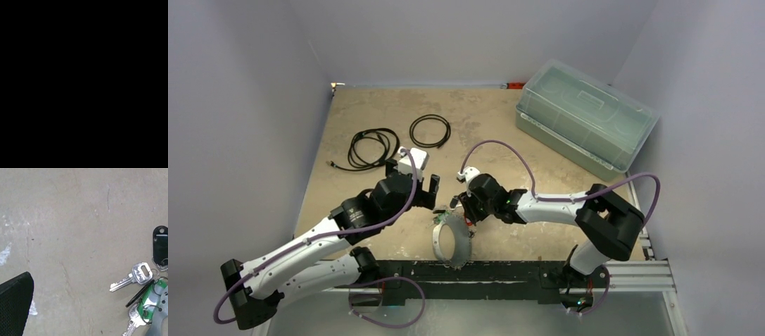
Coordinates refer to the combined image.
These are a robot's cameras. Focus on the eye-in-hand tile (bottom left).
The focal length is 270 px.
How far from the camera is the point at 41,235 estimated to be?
1.105 feet

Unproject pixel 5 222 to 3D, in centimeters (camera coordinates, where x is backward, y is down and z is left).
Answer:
(-34.5, -3.7, 9.5)

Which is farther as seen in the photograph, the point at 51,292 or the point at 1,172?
the point at 1,172

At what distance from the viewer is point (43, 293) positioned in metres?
0.327

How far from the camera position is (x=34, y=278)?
1.087ft

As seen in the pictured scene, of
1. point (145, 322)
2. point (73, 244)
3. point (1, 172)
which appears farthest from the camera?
point (1, 172)

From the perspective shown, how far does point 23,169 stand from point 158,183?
0.175 meters

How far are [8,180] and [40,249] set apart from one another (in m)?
0.100

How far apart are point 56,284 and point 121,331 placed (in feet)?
0.305

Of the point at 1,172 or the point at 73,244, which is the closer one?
the point at 73,244

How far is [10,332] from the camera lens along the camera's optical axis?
0.410 ft

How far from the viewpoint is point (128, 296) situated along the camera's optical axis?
314mm

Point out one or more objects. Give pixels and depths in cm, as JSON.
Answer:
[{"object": "green tag", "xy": [148, 304], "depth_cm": 30.5}]

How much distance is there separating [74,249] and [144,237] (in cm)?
8.6

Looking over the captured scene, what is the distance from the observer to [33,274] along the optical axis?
332 millimetres

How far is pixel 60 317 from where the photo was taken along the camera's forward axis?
321 millimetres

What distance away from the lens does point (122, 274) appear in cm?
31.8

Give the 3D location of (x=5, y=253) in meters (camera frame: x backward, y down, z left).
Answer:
(-0.339, 0.001, 0.092)
